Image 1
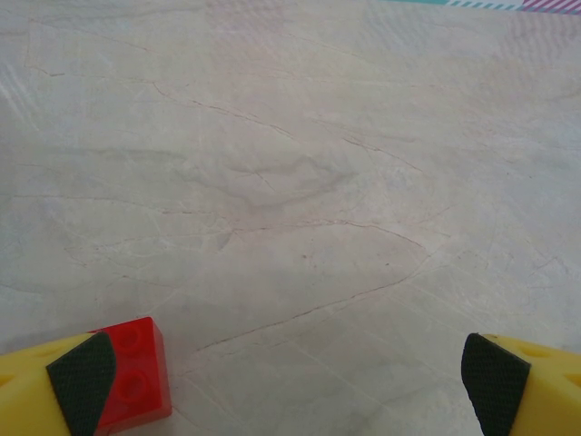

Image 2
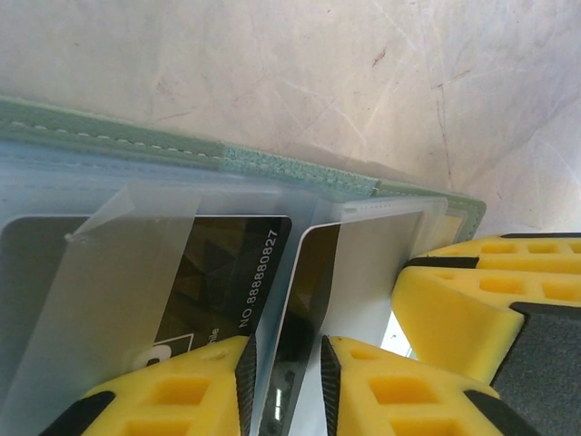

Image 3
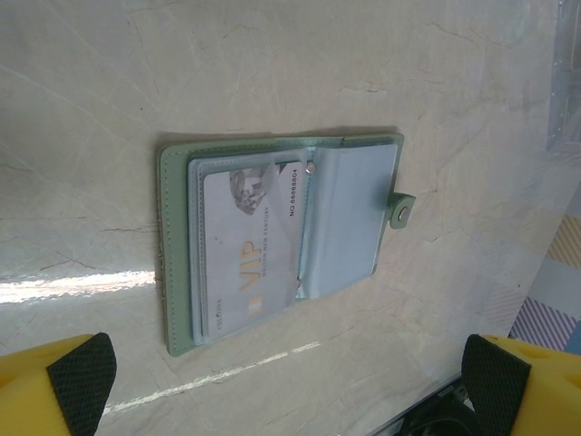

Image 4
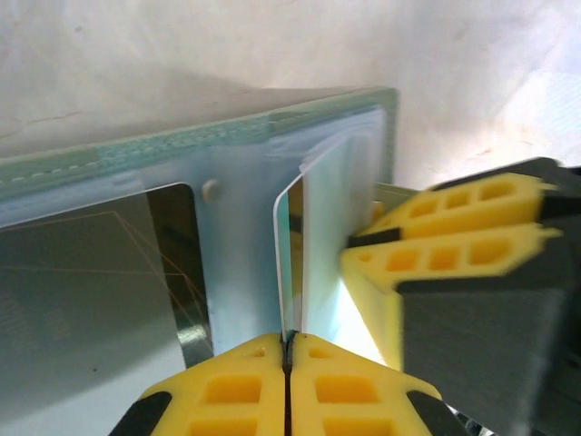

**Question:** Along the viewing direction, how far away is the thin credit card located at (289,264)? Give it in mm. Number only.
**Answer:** 112

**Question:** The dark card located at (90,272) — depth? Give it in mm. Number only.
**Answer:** 76

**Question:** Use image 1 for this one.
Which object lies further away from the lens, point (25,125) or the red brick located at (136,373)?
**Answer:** point (25,125)

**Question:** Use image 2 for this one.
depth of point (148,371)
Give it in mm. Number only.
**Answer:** 70

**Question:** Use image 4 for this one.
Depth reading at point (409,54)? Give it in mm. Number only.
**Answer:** 125

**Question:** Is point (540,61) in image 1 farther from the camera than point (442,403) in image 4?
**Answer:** Yes

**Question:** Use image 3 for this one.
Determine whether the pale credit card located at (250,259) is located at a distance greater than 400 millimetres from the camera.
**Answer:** No

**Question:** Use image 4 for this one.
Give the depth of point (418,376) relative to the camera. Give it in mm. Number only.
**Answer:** 104

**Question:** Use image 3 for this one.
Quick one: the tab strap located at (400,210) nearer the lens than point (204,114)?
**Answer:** No

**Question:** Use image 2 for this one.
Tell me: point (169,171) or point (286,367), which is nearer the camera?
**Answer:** point (169,171)

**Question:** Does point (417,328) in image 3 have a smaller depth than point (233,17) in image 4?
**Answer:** No

